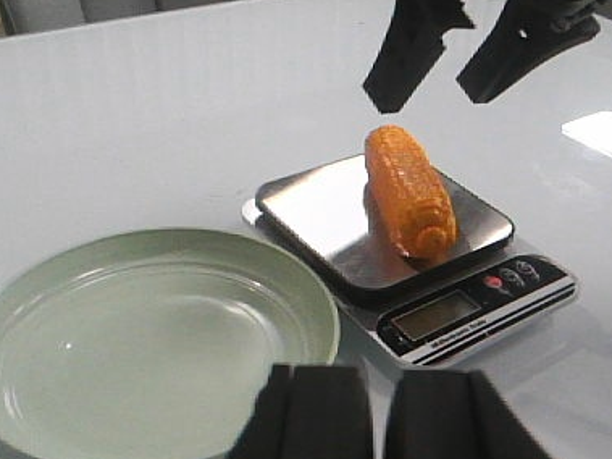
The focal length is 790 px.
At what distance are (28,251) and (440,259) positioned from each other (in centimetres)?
28.4

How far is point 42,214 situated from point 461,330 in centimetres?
32.8

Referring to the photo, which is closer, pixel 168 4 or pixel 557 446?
pixel 557 446

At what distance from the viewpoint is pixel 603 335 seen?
0.495 metres

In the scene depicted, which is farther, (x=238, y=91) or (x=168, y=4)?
(x=168, y=4)

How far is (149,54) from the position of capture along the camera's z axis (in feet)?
2.854

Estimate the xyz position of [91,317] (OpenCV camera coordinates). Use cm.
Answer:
(-12.9, 5.3, 49.4)

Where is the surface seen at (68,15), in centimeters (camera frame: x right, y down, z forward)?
(-33.2, -30.2, 116.6)

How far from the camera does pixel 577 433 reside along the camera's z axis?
0.427 metres

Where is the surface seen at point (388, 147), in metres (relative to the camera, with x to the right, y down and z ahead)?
(0.056, -0.056, 0.538)

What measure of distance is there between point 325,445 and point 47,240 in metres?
0.521

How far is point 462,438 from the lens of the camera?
0.094 meters

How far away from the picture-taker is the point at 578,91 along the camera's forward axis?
0.812m

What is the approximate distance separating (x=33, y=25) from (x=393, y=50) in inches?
32.91

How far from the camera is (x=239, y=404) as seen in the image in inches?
17.10

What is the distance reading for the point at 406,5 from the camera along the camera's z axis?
37.1cm

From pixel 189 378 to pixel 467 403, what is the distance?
0.366 m

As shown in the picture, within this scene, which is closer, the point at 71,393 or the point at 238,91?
the point at 71,393

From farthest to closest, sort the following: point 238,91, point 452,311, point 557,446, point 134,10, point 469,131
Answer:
1. point 134,10
2. point 238,91
3. point 469,131
4. point 452,311
5. point 557,446

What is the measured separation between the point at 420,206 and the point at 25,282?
0.241 metres

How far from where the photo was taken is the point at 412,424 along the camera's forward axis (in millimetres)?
97

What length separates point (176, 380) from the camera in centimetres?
45.0

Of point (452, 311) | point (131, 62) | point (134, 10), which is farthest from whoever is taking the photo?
point (134, 10)
